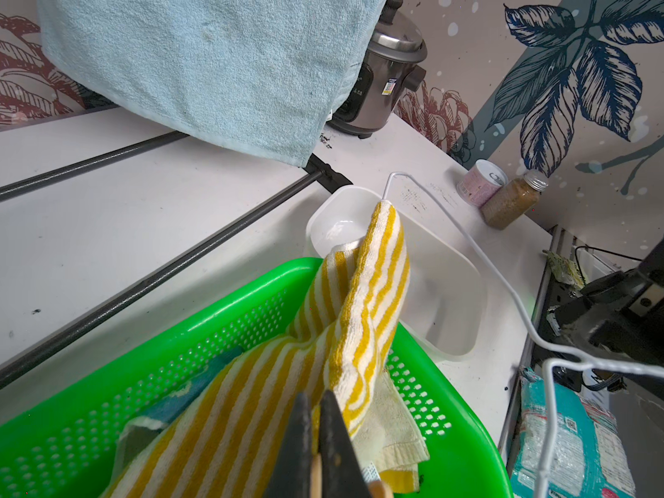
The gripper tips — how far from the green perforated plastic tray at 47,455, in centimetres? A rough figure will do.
20 cm

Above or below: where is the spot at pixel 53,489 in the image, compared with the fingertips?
below

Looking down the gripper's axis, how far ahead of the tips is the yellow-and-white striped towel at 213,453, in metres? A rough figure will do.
0.03 m

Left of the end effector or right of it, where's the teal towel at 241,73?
left

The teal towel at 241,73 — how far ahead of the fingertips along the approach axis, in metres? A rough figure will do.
0.31 m

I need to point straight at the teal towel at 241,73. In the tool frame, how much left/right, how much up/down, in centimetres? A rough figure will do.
8 cm left and 11 cm up

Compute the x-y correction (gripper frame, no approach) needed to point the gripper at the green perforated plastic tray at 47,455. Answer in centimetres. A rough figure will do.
17 cm left and 10 cm down

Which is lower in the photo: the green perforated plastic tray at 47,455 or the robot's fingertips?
the green perforated plastic tray at 47,455

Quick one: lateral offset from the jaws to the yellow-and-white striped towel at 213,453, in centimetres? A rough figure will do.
6 cm left

